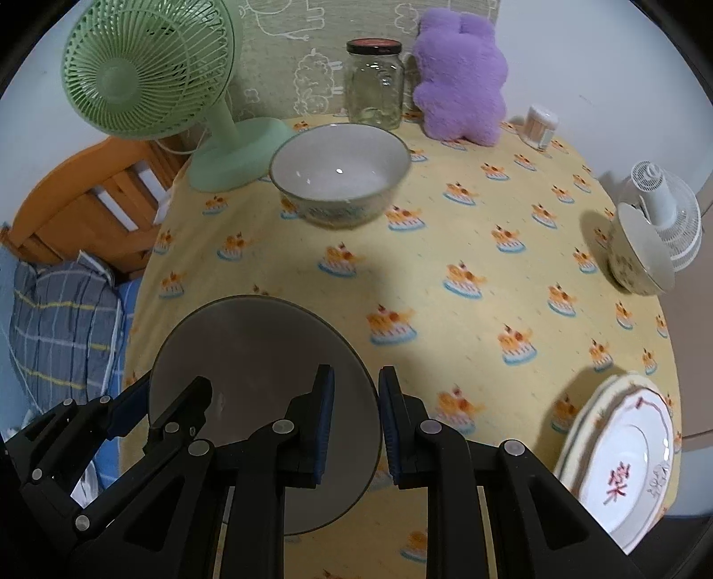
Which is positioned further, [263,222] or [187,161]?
[187,161]

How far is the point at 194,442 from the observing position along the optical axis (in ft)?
0.21

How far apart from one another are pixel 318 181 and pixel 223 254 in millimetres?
123

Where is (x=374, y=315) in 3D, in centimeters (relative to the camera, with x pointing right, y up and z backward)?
(1.7, -0.8, -22.7)

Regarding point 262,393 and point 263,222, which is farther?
point 263,222

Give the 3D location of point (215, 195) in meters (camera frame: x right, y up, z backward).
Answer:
(-0.180, 0.142, -0.301)

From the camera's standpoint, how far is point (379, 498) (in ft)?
0.55

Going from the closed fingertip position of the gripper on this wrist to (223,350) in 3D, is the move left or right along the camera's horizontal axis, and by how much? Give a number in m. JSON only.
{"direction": "left", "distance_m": 0.070}

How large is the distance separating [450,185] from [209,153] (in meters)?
0.34

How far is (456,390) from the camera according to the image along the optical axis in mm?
198

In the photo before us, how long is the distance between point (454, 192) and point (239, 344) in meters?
0.28

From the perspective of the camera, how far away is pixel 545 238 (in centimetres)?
25.5

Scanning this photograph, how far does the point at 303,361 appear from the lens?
0.13 m

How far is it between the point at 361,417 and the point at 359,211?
156mm

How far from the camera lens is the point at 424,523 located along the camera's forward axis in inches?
6.13

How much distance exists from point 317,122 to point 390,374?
0.40 meters

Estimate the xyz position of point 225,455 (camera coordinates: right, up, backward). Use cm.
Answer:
(-3.8, -4.4, -6.6)

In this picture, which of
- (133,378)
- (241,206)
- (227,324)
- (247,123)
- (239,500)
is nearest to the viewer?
(239,500)

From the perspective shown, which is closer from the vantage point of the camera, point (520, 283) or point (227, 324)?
point (227, 324)

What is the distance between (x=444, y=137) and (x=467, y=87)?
0.285 ft

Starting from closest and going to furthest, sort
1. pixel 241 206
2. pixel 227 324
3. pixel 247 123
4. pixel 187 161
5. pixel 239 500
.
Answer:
1. pixel 239 500
2. pixel 227 324
3. pixel 241 206
4. pixel 247 123
5. pixel 187 161

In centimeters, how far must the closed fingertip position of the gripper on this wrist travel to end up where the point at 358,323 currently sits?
9.8

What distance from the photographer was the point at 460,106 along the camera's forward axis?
10.73 inches

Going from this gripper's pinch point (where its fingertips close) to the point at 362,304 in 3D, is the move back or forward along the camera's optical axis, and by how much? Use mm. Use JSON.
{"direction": "forward", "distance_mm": 102}

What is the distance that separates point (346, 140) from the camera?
24.6 centimetres

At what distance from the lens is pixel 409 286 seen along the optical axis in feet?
0.78

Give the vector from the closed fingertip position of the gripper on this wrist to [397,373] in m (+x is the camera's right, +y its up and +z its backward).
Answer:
(0.032, -0.016, -0.077)
